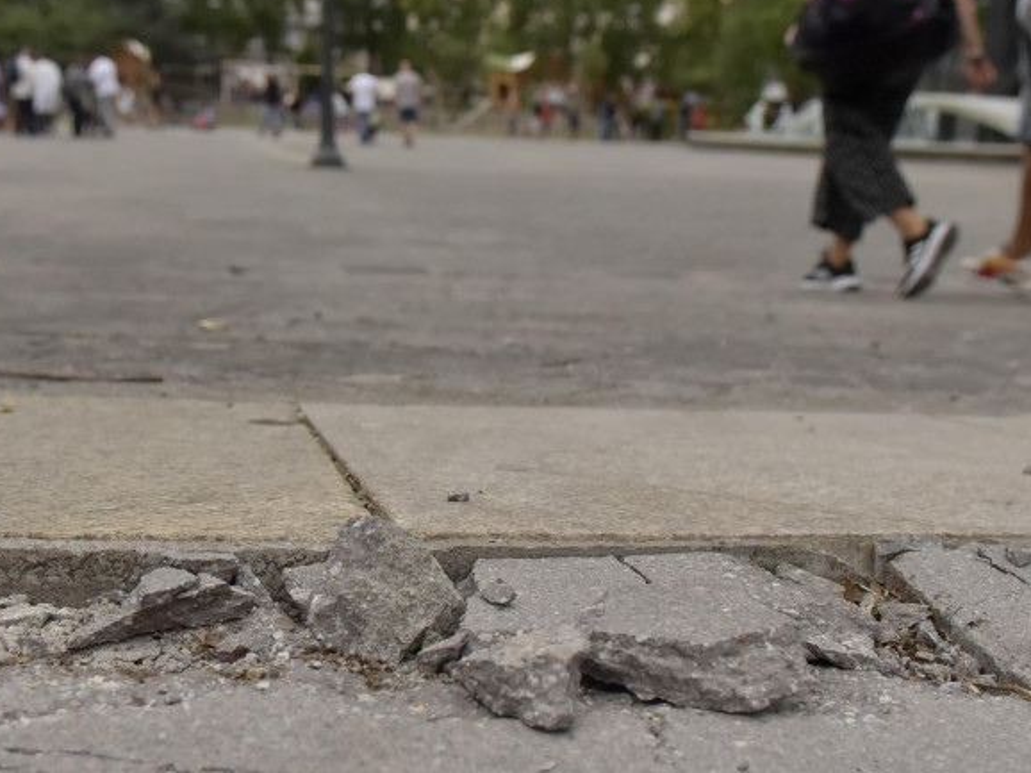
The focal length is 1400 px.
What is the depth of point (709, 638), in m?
1.68
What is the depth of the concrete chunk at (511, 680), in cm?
159.5
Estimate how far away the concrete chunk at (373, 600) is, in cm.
181.2
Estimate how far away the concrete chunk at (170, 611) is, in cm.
179.6
